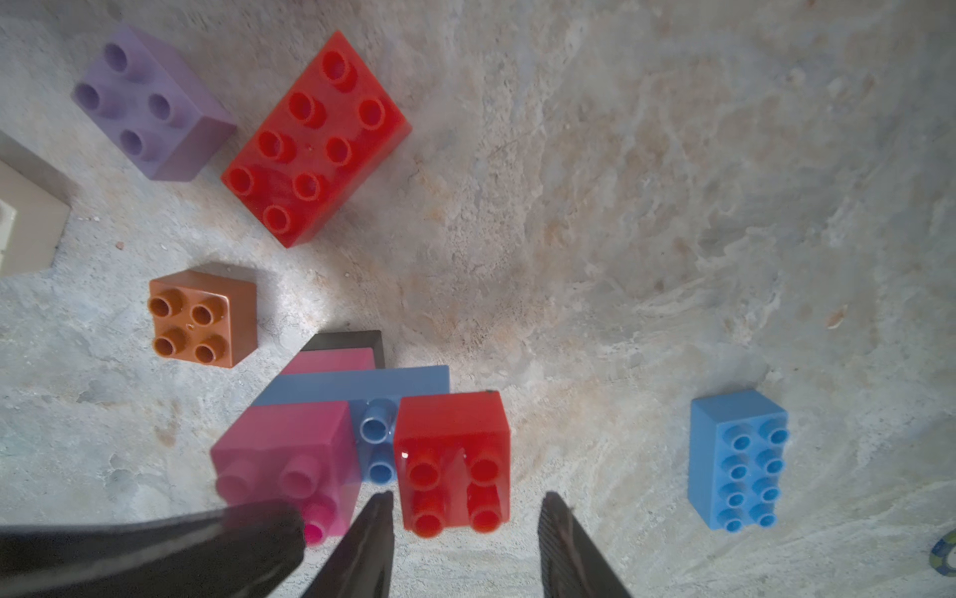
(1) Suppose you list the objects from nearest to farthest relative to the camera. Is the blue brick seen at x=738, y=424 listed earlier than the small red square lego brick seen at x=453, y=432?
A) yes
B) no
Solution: B) no
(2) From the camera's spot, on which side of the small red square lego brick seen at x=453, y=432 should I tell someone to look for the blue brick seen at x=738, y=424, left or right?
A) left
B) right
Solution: B) right
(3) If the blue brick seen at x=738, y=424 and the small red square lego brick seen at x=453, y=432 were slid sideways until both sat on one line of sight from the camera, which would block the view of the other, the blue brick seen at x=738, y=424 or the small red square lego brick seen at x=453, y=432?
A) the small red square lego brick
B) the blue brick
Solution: A) the small red square lego brick
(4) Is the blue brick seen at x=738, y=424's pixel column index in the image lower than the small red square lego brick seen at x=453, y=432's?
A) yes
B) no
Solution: B) no
